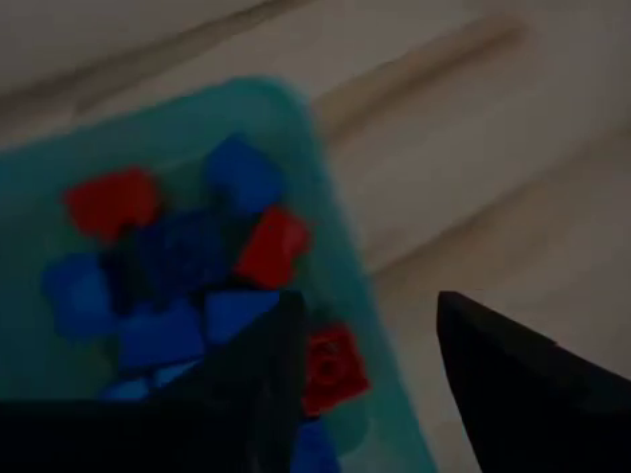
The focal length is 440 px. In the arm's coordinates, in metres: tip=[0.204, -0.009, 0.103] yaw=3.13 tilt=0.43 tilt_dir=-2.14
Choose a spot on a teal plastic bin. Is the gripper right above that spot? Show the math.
Teal plastic bin: pixel (0, 230)
Going straight down, the gripper lands at: (306, 275)
Error right in the picture ≈ -0.126 m
Error up in the picture ≈ 0.021 m
Picture right, in the arm's axes = (cos(yaw), sin(yaw)) = (cos(3.13), sin(3.13)) = (-1.000, 0.012)
Picture up, in the arm's axes = (-sin(yaw), cos(yaw)) = (-0.012, -1.000)
Move = error right · picture right + error up · picture up = -0.126 · (-1.000, 0.012) + 0.021 · (-0.012, -1.000) = (0.126, -0.023) m
Target = tip + move = (0.204, -0.009) + (0.126, -0.023) = (0.330, -0.032) m
Length of the move = √(0.126² + (-0.023)²) = 0.128 m
Lined up (within 0.02 m)? 0.128 ≥ 0.02, so no
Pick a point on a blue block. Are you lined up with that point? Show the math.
Blue block: pixel (242, 175)
Going straight down, the gripper lands at: (306, 275)
Error right in the picture ≈ -0.031 m
Error up in the picture ≈ 0.044 m
Picture right, in the arm's axes = (cos(yaw), sin(yaw)) = (cos(3.13), sin(3.13)) = (-1.000, 0.012)
Picture up, in the arm's axes = (-sin(yaw), cos(yaw)) = (-0.012, -1.000)
Move = error right · picture right + error up · picture up = -0.031 · (-1.000, 0.012) + 0.044 · (-0.012, -1.000) = (0.030, -0.044) m
Target = tip + move = (0.204, -0.009) + (0.030, -0.044) = (0.234, -0.053) m
Length of the move = √(0.030² + (-0.044)²) = 0.053 m
Lined up (within 0.02 m)? 0.053 ≥ 0.02, so no
